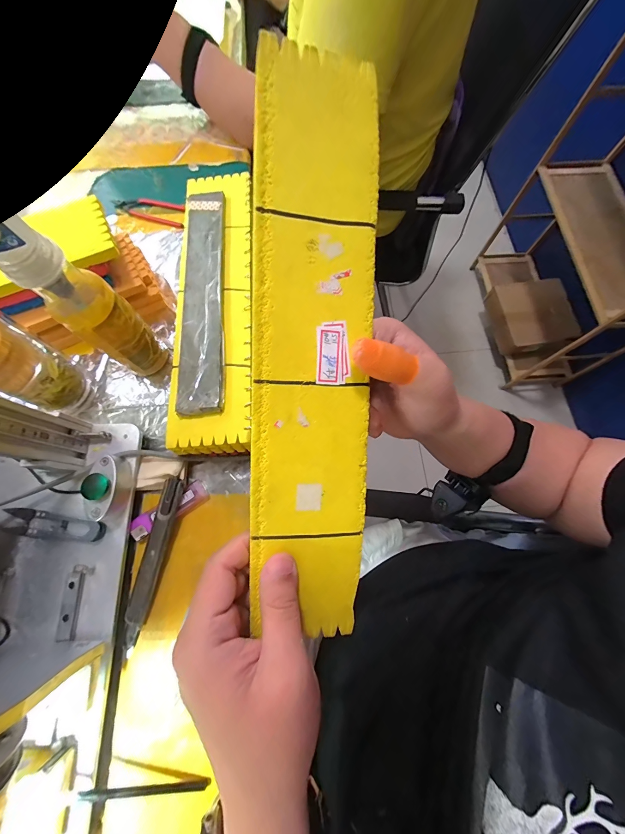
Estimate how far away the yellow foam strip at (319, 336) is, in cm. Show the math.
Edges: (316, 49), (312, 639)
Real span ~ 35.7 cm
Span in pixels = sqrt((316 - 312)**2 + (639 - 49)**2) = 590 px
Focal length ~ 300 px
Distance from the camera = focal length * real span / span in pixels = 300 * 35.7 / 590 = 18.2 cm
